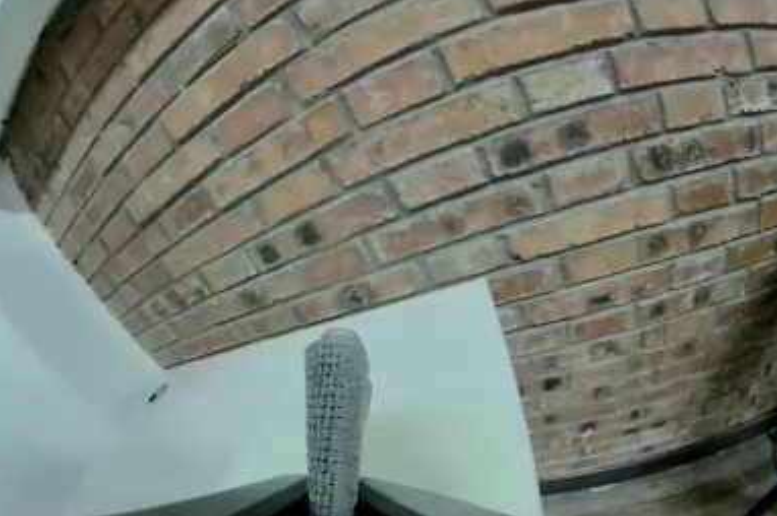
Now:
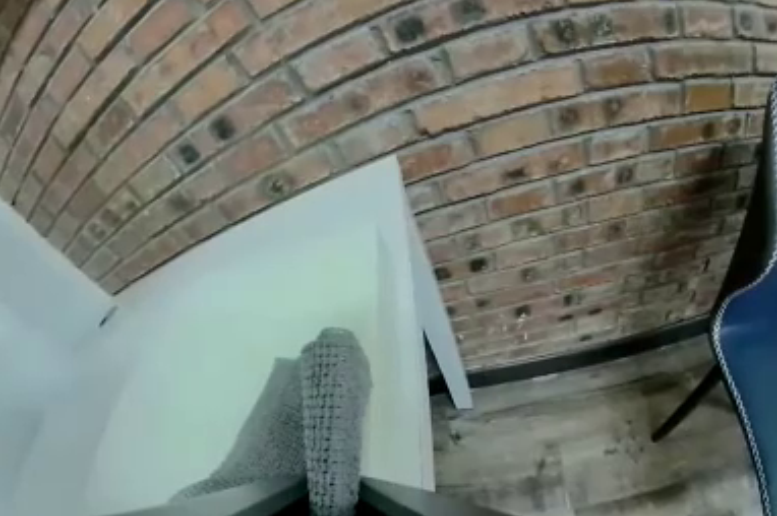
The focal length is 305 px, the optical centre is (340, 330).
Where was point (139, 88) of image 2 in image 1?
[223, 180]
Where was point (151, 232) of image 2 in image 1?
[216, 320]
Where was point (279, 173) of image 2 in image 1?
[361, 285]
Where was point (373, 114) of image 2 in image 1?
[467, 237]
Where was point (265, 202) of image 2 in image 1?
[342, 310]
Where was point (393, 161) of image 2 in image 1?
[483, 284]
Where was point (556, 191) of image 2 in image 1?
[637, 315]
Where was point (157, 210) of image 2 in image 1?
[226, 301]
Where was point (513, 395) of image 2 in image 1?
[570, 506]
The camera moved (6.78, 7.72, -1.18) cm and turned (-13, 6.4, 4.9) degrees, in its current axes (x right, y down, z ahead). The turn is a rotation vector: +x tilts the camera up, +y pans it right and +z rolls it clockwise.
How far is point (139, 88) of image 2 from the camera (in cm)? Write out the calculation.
In image 1: (223, 180)
Lens distortion: too large to triangulate
Depth ~ 33.9 cm
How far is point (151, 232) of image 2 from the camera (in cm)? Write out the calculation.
In image 1: (216, 320)
Lens distortion: too large to triangulate
Depth ~ 56.0 cm
